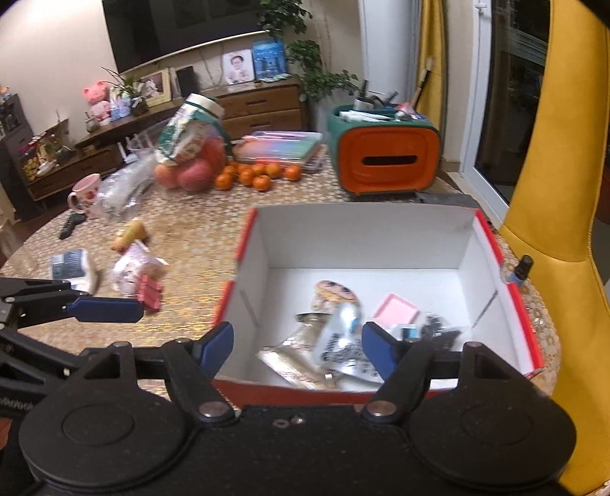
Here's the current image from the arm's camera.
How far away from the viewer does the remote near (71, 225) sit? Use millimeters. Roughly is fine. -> 589mm
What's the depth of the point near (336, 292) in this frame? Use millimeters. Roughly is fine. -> 333mm
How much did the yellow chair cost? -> The photo can't tell us what the chair cost.
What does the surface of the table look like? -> It has a shiny, mottled pattern in gold and beige tones.
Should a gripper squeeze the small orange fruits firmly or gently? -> Gently
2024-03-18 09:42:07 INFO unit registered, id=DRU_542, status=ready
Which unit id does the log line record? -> DRU_542
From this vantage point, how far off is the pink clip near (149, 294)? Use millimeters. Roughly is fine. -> 376mm
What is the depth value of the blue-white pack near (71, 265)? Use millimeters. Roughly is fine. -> 401mm
